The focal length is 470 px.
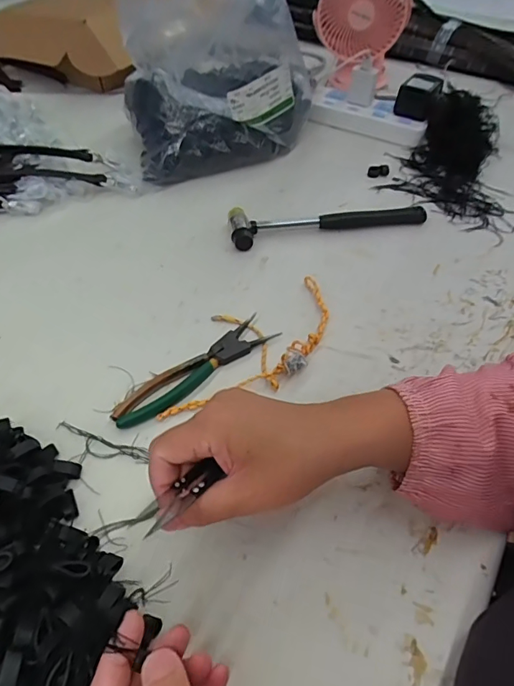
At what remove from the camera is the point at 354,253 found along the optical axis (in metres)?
0.547

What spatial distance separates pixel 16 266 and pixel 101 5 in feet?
1.549

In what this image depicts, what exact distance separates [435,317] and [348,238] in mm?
152

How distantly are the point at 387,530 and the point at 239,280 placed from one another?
11.37 inches

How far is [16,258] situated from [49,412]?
0.233m

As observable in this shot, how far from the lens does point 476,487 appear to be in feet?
0.943

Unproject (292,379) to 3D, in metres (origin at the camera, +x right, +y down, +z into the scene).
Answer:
(0.031, 0.032, 0.407)

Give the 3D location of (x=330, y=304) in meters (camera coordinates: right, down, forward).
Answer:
(0.075, -0.039, 0.475)

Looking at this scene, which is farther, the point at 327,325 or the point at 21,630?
the point at 327,325

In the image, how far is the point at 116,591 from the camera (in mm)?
277

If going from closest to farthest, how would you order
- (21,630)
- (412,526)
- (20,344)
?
(21,630) → (412,526) → (20,344)

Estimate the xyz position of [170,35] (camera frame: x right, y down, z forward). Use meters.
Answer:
(-0.124, -0.439, 0.665)

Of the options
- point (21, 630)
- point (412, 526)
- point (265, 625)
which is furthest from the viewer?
point (412, 526)

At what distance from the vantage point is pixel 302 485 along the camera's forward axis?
26.9cm

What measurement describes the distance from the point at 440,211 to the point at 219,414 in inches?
18.45

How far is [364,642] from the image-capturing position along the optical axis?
278 mm

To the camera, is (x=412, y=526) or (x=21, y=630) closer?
(x=21, y=630)

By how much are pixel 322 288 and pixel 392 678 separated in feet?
1.092

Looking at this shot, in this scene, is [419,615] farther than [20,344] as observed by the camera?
No

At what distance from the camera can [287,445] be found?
26.4cm

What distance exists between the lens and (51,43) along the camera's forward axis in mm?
815

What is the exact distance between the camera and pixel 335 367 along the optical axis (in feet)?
1.374

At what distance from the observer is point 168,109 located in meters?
0.623
